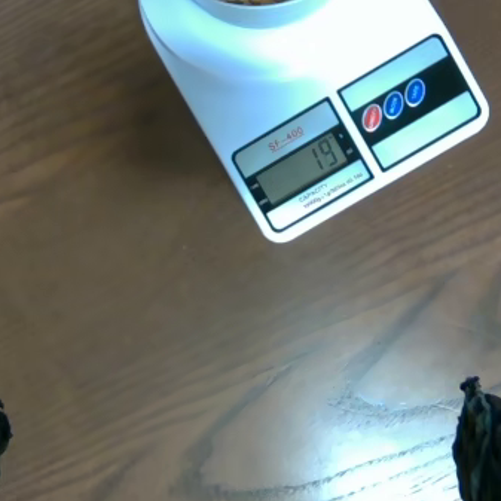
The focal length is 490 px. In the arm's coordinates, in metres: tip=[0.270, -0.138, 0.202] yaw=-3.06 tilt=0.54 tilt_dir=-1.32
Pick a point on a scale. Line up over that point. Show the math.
Scale: pixel (351, 139)
Spot straight below the gripper: (264, 329)
Offset right in the image ≈ 0.051 m
Offset up in the image ≈ 0.113 m
Image right, in the arm's axes = (cos(yaw), sin(yaw)) = (cos(-3.06), sin(-3.06)) = (-0.997, -0.082)
Image up, in the arm's axes = (-sin(yaw), cos(yaw)) = (0.082, -0.997)
Move = offset right · image right + offset up · image up = 0.051 · (-0.997, -0.082) + 0.113 · (0.082, -0.997) = (-0.042, -0.117) m
Goal = tip + move = (0.270, -0.138) + (-0.042, -0.117) = (0.228, -0.255) m
Distance to move = √((-0.042)² + (-0.117)²) = 0.124 m
Lined up before moving (within 0.02 m)? 0.124 ≥ 0.02, so no
